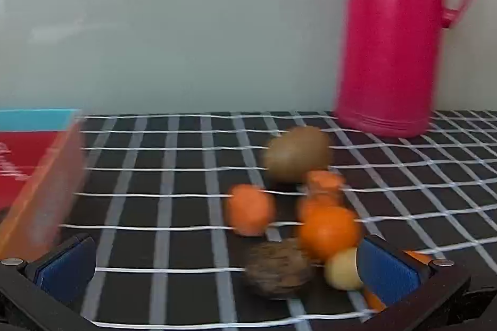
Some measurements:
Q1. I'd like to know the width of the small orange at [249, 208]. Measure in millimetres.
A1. 34mm

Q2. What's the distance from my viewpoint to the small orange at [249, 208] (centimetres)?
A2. 27.4cm

